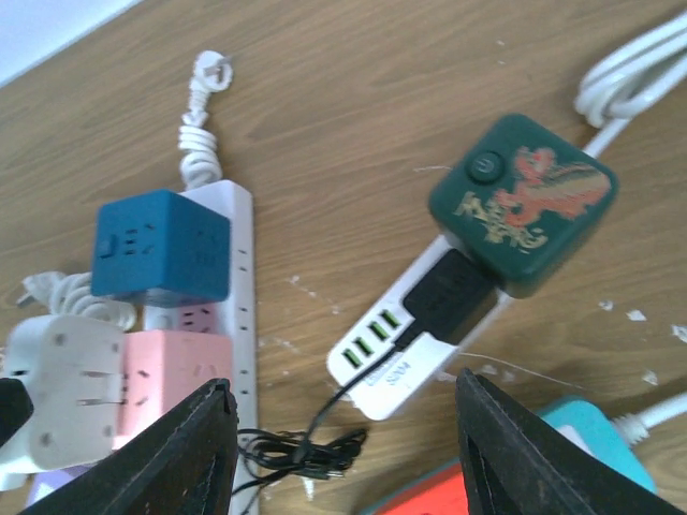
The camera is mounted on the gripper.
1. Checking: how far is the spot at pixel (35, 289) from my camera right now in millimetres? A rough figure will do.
355 mm
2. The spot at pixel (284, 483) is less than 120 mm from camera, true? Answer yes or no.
no
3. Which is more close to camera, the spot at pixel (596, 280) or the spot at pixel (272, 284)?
the spot at pixel (596, 280)
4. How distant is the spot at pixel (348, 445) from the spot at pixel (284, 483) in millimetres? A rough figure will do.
59 mm
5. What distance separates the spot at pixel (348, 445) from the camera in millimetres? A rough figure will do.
243 mm
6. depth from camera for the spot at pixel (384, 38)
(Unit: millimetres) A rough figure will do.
318 mm
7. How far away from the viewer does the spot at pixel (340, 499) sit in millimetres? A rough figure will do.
251 mm
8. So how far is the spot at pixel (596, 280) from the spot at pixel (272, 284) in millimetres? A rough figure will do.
205 mm
